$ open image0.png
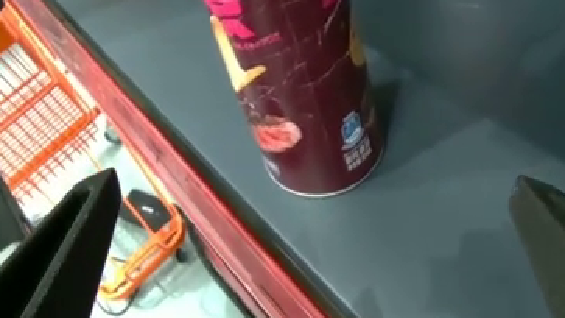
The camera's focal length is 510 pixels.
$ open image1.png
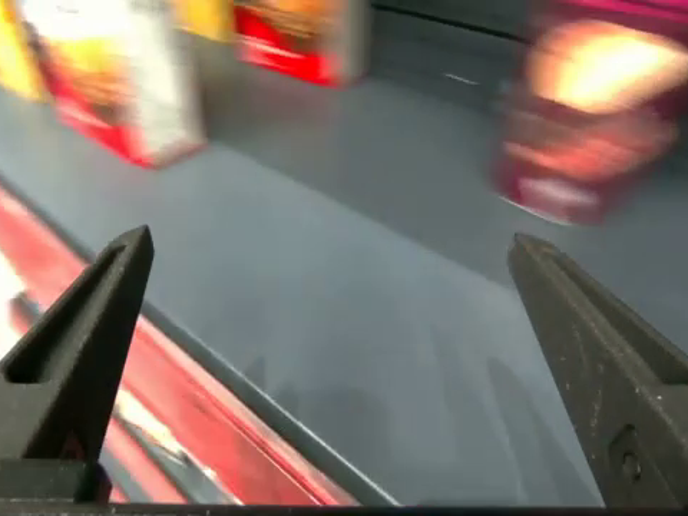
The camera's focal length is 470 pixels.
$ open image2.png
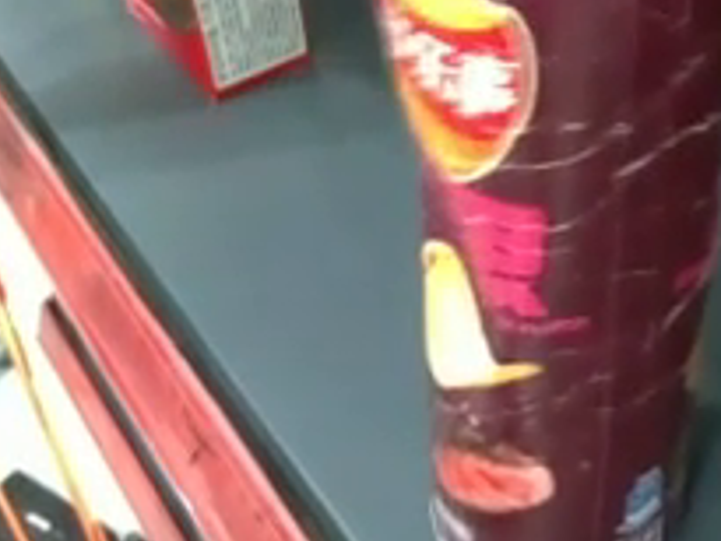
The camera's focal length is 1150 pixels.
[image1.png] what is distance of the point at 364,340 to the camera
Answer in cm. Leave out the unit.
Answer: 20.3
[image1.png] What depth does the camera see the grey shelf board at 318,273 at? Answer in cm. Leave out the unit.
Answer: 22.9
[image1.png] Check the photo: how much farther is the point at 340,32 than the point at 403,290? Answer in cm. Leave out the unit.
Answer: 17.1
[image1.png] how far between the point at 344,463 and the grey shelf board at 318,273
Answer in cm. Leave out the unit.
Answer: 9.1
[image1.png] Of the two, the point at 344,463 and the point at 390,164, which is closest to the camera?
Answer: point at 344,463
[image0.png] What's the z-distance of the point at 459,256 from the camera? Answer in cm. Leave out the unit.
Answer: 23.2
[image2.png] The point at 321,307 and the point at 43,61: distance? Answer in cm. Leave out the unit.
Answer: 23.5
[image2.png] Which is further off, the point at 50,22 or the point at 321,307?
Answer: point at 50,22
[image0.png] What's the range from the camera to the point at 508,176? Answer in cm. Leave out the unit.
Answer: 25.0
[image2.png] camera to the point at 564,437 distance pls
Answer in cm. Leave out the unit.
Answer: 24.5
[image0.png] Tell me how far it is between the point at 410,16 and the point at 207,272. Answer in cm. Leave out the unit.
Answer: 103.3
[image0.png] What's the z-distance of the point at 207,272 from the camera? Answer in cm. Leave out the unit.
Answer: 126.4
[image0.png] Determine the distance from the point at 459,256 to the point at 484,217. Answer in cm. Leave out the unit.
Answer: 2.4
